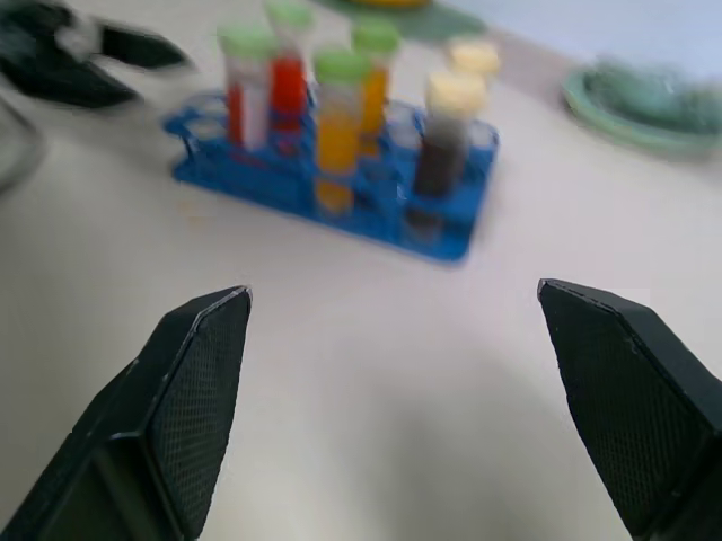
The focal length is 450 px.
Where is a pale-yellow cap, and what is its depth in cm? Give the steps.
Location: (455, 92)
Edges: (426, 87), (485, 99)
Size in pixels = √((485 - 426)² + (99 - 87)²) = 60 px
True size ≈ 3.1 cm
Depth = focal length · true size / size in pixels = 450 · 3.1 / 60 = 23.2 cm
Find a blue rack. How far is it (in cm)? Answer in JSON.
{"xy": [381, 203], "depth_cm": 29.7}
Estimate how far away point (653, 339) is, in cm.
6.8
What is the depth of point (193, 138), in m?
0.323
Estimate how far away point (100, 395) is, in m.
0.060
